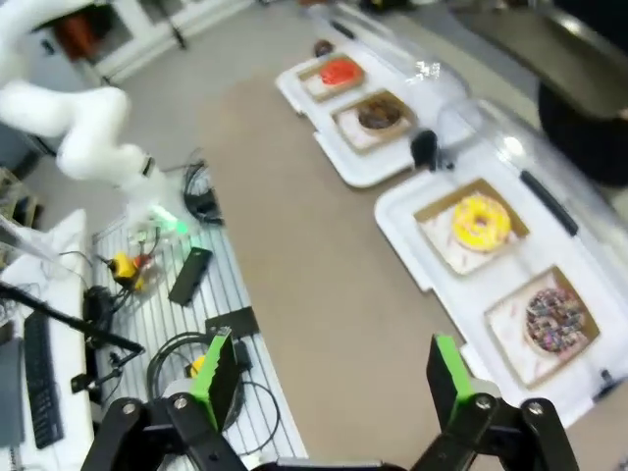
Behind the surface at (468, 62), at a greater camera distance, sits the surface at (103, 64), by 1.2 m.
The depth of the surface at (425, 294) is 0.5 m.
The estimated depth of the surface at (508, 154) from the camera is 0.4 m.
